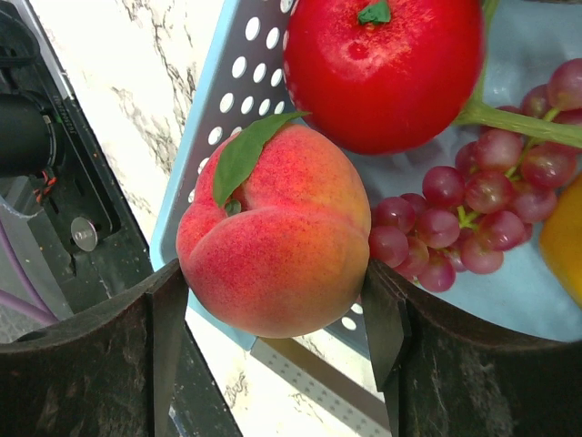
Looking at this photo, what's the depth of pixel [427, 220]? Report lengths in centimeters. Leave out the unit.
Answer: 15.7
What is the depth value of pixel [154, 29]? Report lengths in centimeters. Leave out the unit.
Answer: 23.3
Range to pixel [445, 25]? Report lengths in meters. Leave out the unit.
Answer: 0.114
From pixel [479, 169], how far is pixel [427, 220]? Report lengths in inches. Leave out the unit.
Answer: 1.2
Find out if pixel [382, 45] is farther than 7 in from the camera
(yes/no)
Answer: No.
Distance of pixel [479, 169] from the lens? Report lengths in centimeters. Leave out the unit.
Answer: 15.2
